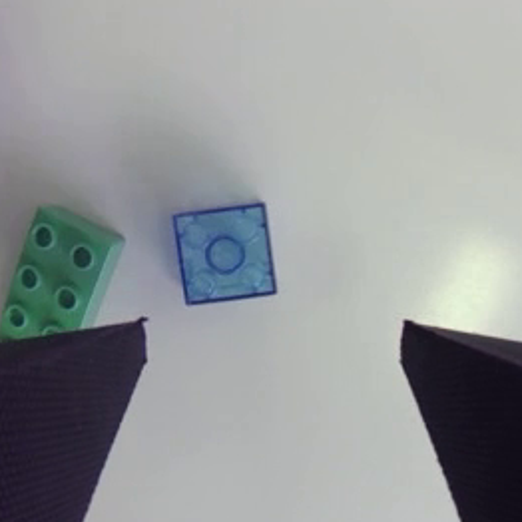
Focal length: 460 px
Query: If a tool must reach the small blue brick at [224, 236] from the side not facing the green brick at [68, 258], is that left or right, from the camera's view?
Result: Right
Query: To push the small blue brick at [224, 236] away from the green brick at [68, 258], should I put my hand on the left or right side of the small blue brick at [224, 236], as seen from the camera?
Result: Left
